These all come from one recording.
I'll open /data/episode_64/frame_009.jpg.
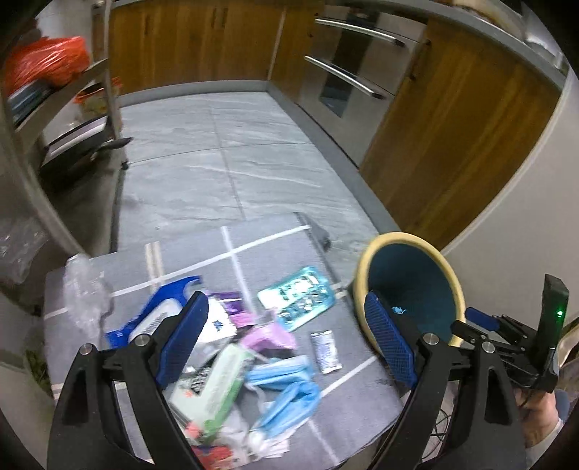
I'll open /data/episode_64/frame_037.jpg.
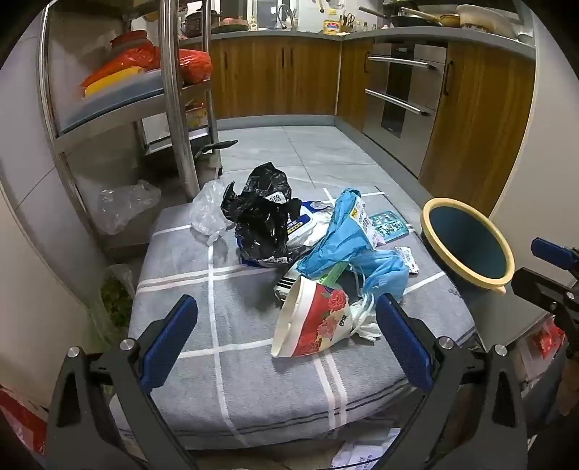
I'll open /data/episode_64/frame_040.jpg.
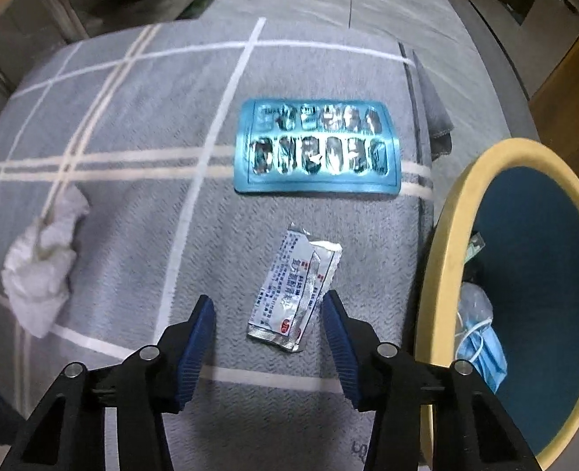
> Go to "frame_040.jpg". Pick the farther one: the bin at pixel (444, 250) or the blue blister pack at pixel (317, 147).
the blue blister pack
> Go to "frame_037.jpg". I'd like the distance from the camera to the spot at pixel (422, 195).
about 32.2 inches
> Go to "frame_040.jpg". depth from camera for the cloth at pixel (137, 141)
about 6.3 inches
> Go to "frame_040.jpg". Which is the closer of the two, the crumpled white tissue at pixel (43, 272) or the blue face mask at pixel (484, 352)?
the crumpled white tissue
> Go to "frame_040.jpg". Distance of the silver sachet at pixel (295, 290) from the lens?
about 4.8 inches
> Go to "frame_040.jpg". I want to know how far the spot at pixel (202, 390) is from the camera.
about 4.6 inches
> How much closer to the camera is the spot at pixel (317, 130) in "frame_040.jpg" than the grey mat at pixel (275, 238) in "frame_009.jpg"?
8.4 inches
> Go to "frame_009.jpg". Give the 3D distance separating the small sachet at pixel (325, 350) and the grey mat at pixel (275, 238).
about 7.5 inches
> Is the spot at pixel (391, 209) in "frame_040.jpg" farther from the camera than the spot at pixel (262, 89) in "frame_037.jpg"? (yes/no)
no
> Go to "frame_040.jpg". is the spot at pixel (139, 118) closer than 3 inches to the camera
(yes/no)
no
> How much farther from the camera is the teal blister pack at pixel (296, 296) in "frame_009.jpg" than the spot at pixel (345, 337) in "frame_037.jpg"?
2.8 inches
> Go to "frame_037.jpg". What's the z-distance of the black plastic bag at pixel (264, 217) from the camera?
about 10.3 inches
